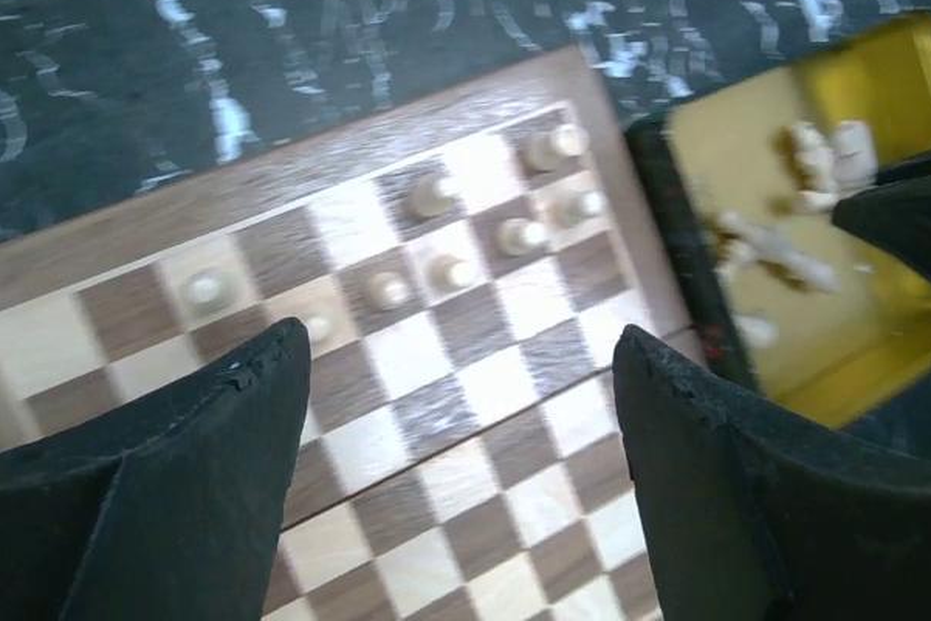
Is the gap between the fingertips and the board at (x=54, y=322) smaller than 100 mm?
No.
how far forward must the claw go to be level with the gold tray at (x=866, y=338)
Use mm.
123
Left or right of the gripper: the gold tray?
right
